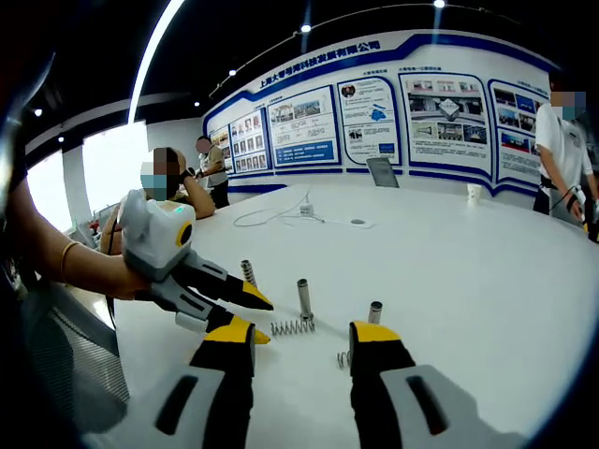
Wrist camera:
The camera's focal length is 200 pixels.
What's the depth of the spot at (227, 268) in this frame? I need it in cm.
36.7 centimetres
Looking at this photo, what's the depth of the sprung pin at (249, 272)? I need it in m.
0.270 metres
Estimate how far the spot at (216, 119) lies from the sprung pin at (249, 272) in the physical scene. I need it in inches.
179.4 inches
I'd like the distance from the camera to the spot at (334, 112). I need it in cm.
207.6 centimetres
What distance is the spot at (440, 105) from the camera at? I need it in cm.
129.8 centimetres
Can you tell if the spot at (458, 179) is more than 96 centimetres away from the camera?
Yes
